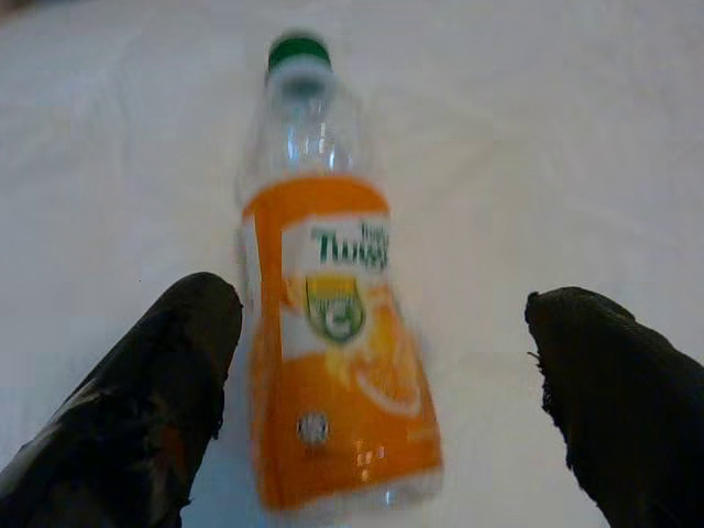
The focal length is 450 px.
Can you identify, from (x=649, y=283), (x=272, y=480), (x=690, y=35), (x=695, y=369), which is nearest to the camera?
(x=695, y=369)

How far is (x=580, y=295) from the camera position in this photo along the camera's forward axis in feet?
0.298

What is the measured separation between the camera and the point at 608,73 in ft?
1.064

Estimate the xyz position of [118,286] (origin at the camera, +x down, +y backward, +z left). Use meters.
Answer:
(0.009, -0.173, 0.089)

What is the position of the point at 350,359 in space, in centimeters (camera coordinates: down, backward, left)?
(3.0, -13.7, 0.0)

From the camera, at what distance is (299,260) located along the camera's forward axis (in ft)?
0.483

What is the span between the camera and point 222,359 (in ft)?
0.284

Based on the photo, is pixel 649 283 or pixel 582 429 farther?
pixel 649 283

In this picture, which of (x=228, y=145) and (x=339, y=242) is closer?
(x=339, y=242)

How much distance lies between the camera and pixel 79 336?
164 millimetres

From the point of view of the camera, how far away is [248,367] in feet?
0.572

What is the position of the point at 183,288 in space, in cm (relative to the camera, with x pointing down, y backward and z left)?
(0.5, -8.9, 3.3)

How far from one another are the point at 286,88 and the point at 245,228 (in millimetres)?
74

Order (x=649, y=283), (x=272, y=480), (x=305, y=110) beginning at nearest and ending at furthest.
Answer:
1. (x=272, y=480)
2. (x=305, y=110)
3. (x=649, y=283)

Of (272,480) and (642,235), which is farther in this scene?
(642,235)

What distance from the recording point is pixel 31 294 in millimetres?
165

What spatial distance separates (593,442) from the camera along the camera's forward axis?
0.076m

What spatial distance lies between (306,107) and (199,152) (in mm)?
52

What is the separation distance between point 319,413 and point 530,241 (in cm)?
16.4

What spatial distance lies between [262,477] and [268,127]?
0.457 feet

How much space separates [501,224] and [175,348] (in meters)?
0.203

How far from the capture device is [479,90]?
10.68 inches

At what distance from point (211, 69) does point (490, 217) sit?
160 mm
